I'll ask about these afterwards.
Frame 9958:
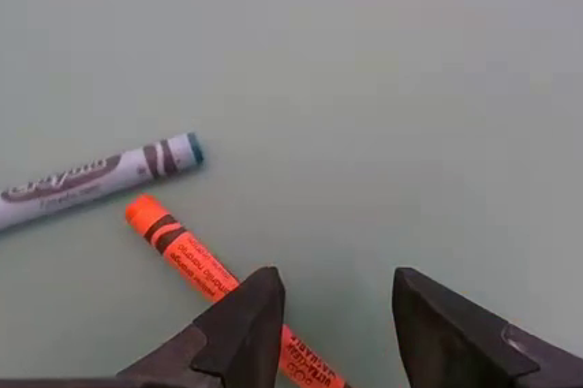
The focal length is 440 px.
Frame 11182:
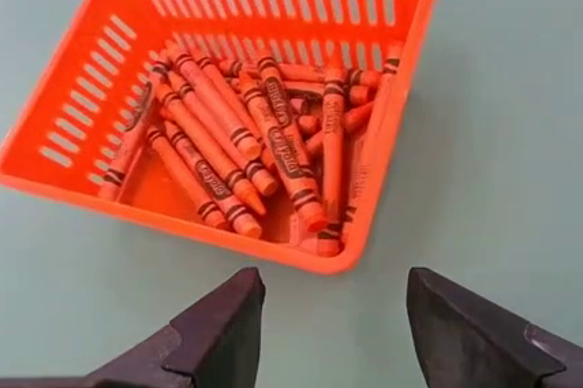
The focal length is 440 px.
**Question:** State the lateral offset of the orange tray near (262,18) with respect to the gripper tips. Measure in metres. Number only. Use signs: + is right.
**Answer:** -0.024

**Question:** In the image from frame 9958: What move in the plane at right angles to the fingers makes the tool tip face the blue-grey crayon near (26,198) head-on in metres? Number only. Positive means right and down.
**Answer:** [-0.078, -0.021]

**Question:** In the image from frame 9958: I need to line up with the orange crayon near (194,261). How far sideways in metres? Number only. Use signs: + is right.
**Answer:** -0.034

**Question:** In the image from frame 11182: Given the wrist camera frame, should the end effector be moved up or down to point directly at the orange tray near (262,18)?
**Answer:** up

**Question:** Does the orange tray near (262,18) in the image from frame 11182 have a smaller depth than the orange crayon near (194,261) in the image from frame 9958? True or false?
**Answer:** False.

